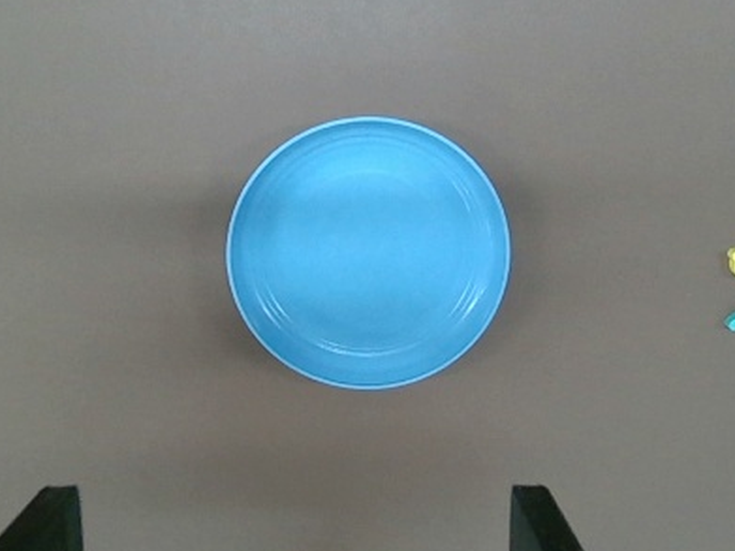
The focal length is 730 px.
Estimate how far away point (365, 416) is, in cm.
56.4
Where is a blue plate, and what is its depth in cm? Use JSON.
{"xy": [369, 232], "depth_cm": 52.6}
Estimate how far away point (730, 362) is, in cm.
55.6
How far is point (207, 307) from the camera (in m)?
0.543
